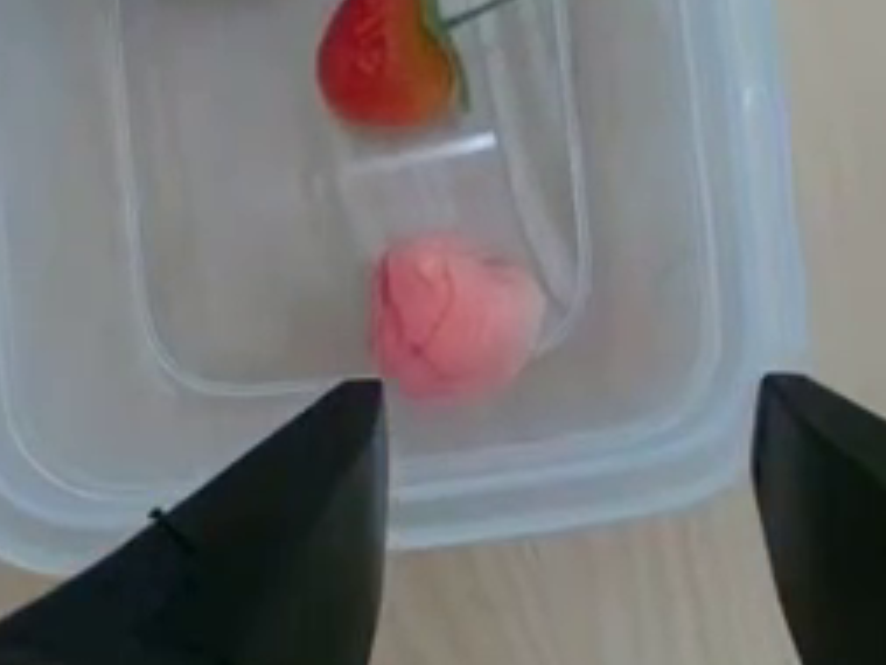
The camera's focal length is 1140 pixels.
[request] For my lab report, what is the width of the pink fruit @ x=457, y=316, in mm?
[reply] 27 millimeters
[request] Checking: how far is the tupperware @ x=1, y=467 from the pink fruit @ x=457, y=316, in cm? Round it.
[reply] 9 centimeters
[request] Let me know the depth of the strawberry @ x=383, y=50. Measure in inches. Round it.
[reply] 7 inches
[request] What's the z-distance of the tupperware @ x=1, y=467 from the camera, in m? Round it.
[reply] 0.20 meters
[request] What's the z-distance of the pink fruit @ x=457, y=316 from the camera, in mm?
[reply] 180 millimeters
